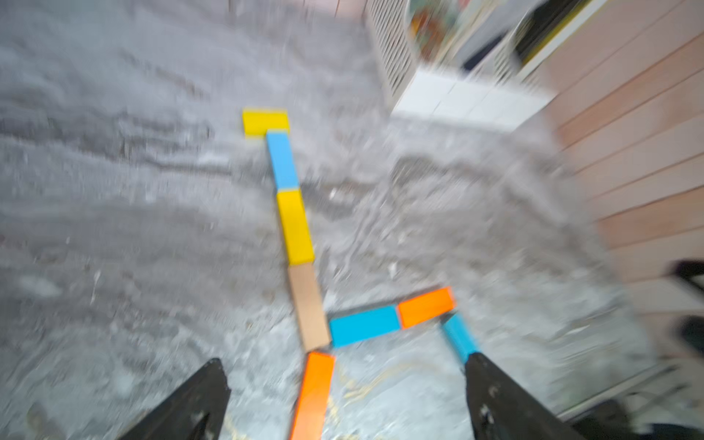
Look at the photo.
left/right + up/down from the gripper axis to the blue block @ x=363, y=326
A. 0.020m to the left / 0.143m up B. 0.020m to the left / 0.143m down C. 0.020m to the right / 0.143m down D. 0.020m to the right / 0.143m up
C.
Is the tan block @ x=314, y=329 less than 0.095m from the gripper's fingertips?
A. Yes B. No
B.
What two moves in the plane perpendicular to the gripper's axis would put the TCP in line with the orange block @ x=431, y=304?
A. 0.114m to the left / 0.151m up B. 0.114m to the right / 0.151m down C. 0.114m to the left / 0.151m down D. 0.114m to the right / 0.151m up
B.
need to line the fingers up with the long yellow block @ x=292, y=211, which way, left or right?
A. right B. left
B.
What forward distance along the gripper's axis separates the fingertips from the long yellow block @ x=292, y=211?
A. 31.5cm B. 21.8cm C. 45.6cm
B.
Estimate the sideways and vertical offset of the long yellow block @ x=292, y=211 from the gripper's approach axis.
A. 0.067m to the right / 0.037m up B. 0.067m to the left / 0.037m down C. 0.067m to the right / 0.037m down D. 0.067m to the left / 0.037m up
B.
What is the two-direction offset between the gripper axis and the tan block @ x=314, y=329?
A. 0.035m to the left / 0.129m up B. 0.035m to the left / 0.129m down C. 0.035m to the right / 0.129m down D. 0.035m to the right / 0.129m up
B.
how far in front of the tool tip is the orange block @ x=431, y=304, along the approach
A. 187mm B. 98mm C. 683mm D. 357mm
A.
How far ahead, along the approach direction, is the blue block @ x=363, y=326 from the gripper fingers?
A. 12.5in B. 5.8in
B.
